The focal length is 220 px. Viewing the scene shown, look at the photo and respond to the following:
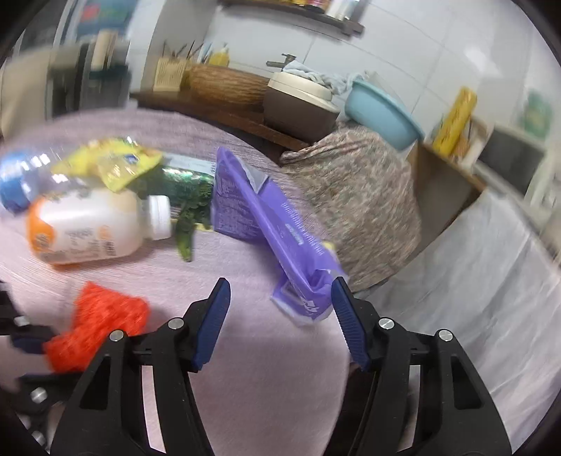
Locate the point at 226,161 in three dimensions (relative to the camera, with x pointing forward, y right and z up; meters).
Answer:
(0.164, -0.044, 0.052)

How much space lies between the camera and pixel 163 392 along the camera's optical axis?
4.1 centimetres

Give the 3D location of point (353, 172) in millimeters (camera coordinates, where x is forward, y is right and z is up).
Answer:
(625, 221, 167)

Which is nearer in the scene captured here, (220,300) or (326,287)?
(220,300)

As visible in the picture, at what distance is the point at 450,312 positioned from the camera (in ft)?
1.146

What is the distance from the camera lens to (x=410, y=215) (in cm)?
69.1

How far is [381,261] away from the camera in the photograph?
2.572ft

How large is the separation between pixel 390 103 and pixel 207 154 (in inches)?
22.66

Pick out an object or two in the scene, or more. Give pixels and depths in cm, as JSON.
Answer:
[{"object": "cloth-covered chair", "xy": [350, 196], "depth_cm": 66.6}, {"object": "purple carton", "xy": [274, 224], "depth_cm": 14.8}]

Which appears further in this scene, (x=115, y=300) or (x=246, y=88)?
(x=246, y=88)

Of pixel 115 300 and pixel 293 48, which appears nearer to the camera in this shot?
pixel 115 300

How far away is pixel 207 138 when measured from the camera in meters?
0.399

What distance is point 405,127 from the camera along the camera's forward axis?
576 mm

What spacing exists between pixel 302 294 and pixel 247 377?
0.257 ft

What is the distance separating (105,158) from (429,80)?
1246 mm

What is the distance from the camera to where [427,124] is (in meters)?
0.827

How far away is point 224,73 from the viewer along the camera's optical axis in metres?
0.571

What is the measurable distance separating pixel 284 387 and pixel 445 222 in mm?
912
